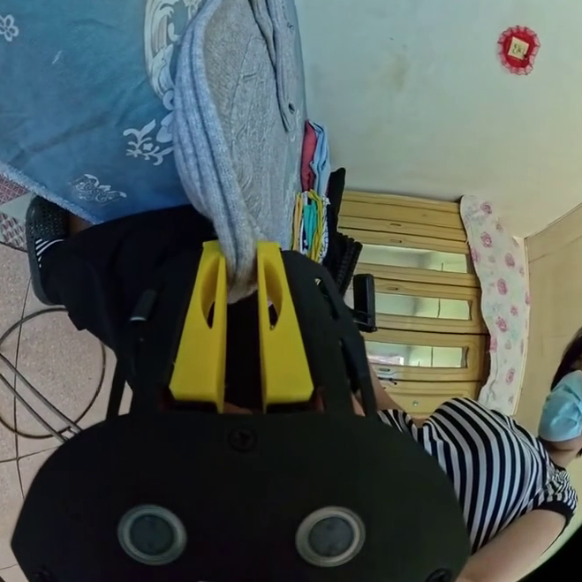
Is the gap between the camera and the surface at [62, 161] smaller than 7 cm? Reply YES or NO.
NO

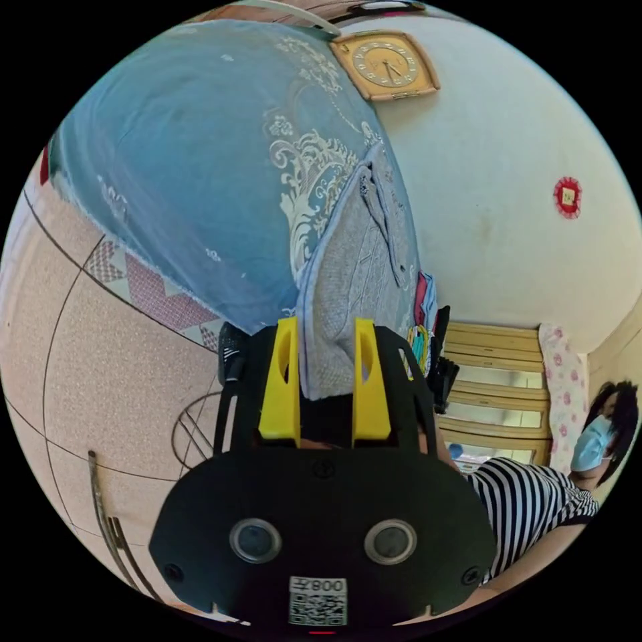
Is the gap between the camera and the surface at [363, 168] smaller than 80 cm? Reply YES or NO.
YES

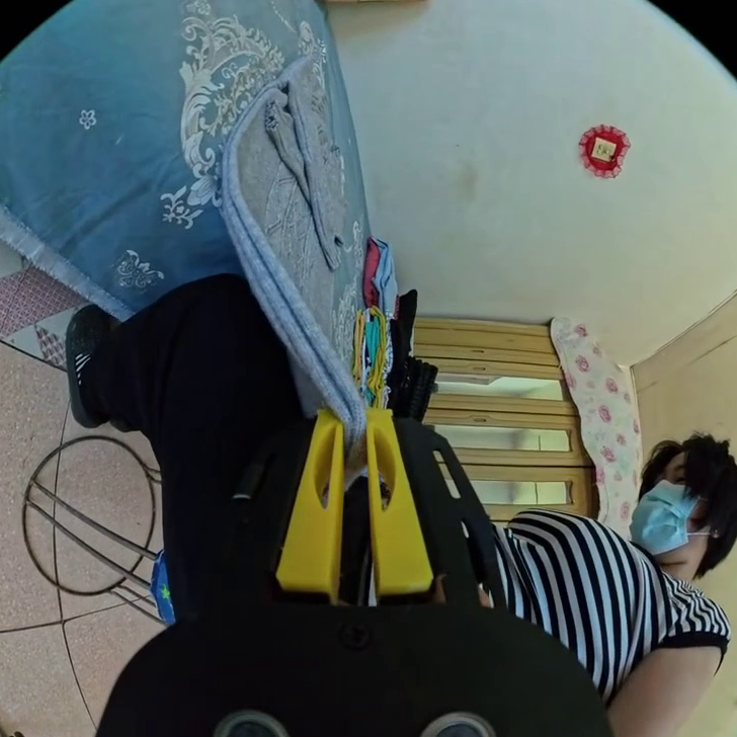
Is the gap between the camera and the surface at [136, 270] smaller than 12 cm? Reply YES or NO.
NO

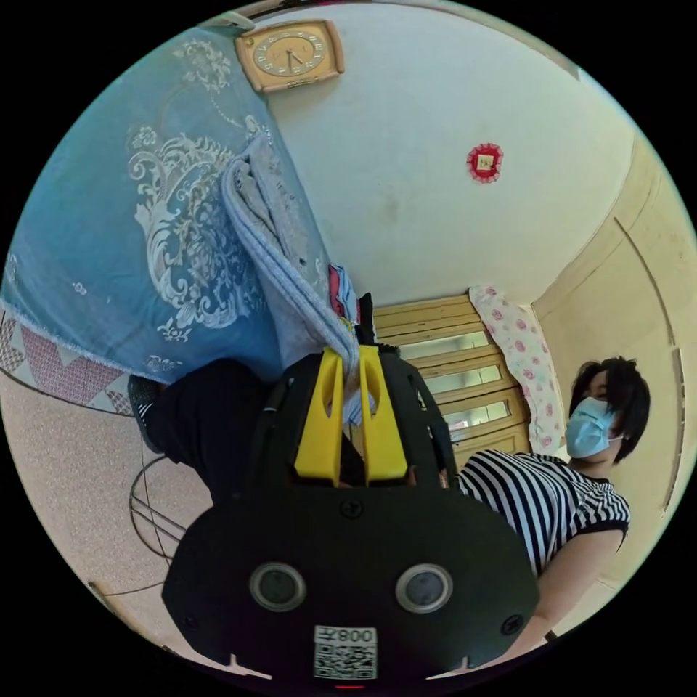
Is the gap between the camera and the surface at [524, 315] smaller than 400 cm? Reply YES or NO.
YES

